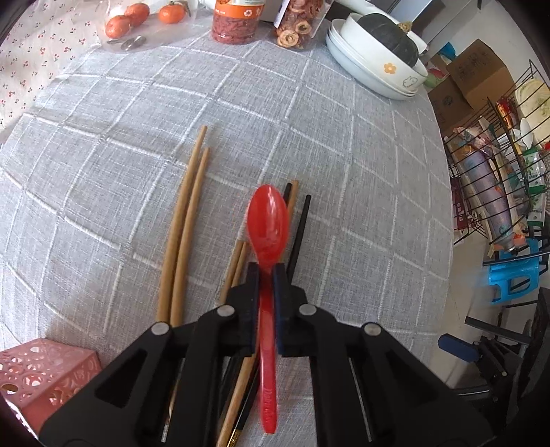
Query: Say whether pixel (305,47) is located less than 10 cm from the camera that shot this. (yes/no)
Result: no
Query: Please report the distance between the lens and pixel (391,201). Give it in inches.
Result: 7.5 in
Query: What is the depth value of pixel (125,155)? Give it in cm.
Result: 13.2 cm
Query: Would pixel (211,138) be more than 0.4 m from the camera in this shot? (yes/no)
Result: no
